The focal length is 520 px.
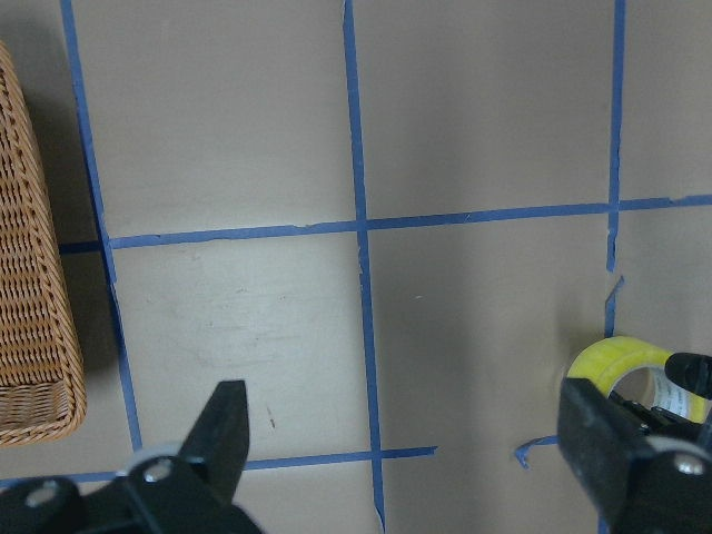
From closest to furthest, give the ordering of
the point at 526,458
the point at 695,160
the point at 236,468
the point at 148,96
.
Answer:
the point at 236,468
the point at 148,96
the point at 695,160
the point at 526,458

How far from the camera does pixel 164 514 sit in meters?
0.084

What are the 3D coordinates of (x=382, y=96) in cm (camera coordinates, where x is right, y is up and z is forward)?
(1.5, 15.1, 46.4)

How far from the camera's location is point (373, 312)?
503mm

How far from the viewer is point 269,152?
1.544 feet

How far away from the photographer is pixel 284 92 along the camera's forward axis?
461 mm

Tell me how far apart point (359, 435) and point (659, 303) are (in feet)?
1.069

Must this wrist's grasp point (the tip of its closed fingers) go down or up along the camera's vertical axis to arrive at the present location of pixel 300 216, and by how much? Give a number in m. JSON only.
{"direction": "up", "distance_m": 0.084}

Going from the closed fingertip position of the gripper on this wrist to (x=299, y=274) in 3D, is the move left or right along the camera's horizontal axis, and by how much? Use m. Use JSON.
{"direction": "left", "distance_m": 0.073}

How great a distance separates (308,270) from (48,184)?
0.247 m

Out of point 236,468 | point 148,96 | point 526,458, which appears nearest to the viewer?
point 236,468

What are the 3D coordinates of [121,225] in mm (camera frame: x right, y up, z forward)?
(-224, 37, 478)

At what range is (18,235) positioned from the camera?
46.1cm

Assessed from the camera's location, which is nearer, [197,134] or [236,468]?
[236,468]

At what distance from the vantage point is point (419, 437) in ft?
1.743

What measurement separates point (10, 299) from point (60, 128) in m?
0.162

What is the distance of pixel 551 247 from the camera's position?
1.633ft

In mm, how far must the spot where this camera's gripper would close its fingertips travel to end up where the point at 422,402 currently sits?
381

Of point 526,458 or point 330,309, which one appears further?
point 526,458

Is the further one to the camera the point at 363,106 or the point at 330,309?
the point at 330,309

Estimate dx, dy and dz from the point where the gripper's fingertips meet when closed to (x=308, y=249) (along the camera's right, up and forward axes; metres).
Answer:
(-0.065, 0.053, 0.330)

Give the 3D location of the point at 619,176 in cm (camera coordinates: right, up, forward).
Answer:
(23.8, 8.3, 48.6)

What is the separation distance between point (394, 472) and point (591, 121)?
39.3 centimetres

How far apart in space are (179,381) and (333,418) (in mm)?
156

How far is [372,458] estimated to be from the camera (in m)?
0.534

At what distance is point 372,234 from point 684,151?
302mm

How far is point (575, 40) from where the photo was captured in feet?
1.512
